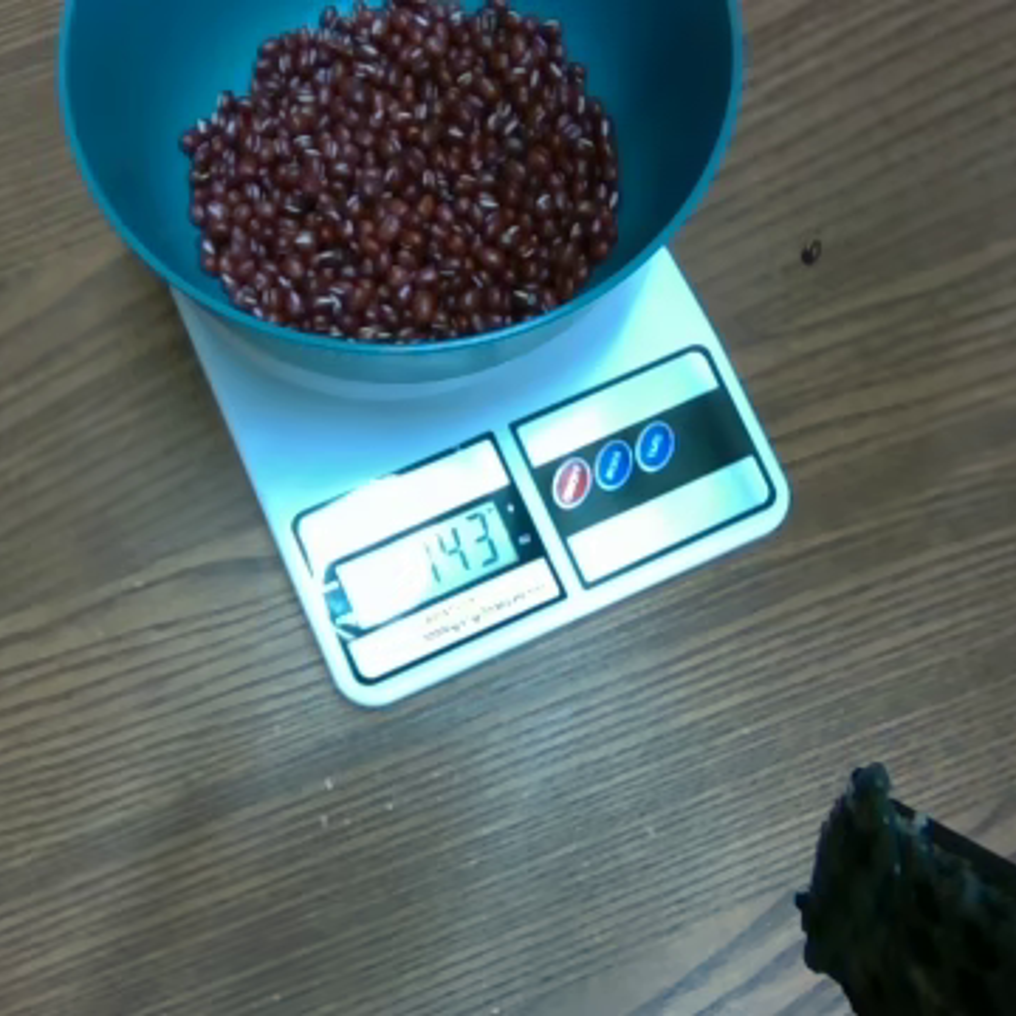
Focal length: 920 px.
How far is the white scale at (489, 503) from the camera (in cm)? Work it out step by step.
Actual size ~ 15.1 cm
Edge pixels: (264, 507), (706, 322)
Apparent size = sqrt((706 - 264)**2 + (507 - 322)**2) = 479 px
Depth = focal length * actual size / apparent size = 920 * 15.1 / 479 = 29.0 cm
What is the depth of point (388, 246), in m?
0.263
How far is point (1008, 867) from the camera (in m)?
0.074
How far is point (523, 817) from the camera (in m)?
0.277
